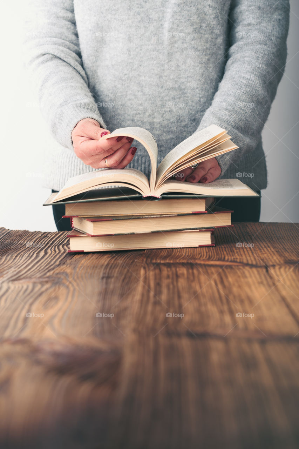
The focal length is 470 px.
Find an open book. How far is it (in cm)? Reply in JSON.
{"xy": [165, 169], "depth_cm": 68.2}
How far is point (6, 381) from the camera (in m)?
0.426
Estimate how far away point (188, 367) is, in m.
0.434
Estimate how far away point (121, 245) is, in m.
0.713
